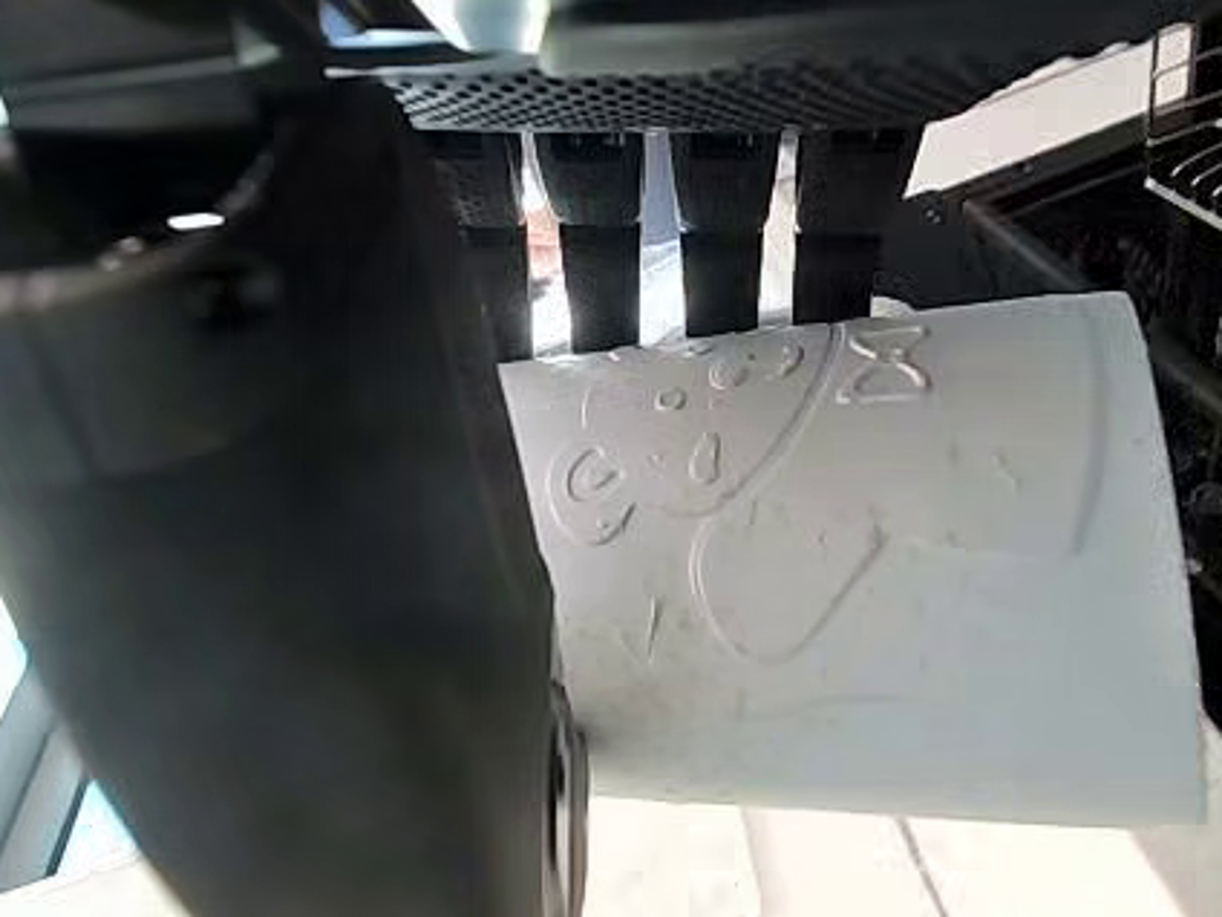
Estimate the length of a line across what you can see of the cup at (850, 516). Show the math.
Actual span ≈ 6.0 cm
Opposite edges: (832, 326), (880, 811)
Span in pixels = √((880 − 832)² + (811 − 326)²) = 487 px
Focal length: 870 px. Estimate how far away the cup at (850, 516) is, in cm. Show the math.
Distance from the camera = focal length × actual span / span in pixels = 870 × 6.0 / 487 = 10.7 cm
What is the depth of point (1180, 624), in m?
0.090
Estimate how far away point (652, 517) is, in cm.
11.1
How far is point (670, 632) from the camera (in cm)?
10.4
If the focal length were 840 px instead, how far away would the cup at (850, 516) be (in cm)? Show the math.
Distance from the camera = focal length × actual span / span in pixels = 840 × 6.0 / 487 = 10.3 cm
